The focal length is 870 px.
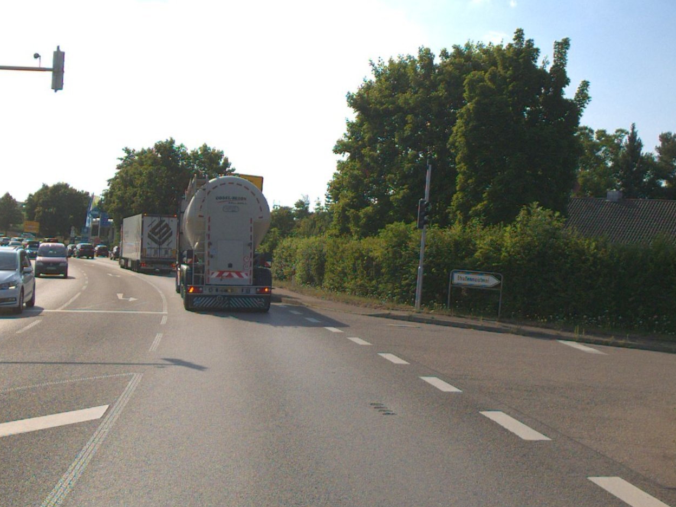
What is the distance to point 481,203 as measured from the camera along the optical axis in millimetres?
30992

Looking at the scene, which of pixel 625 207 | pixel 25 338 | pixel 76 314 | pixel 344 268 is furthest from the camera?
pixel 625 207

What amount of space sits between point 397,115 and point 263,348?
937 inches

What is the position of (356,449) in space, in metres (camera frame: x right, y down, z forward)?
(0.15, 1.51, 7.05)

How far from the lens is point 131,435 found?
7504 mm

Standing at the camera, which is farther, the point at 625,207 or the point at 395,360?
the point at 625,207

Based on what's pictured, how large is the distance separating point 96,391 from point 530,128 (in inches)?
924

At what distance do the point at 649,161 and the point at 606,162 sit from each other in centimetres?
351

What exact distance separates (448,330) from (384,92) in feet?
61.9

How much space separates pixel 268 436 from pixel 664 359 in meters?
13.5

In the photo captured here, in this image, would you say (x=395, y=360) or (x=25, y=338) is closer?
(x=395, y=360)

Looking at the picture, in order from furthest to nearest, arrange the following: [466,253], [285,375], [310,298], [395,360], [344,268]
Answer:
[344,268], [310,298], [466,253], [395,360], [285,375]

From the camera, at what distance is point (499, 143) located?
31214 mm

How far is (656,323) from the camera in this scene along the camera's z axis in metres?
25.3

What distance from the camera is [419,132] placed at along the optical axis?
36.9 meters

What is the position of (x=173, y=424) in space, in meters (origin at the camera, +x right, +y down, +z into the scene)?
(-1.53, 1.52, 8.07)

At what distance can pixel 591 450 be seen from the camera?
733cm

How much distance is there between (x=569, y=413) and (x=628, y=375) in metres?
5.85

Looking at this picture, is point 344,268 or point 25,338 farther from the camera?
point 344,268

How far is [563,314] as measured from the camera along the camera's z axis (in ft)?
85.5

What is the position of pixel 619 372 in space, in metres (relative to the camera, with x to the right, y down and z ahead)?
(4.77, 1.92, 15.03)

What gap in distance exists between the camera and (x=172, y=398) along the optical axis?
9700mm

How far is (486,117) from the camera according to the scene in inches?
1235
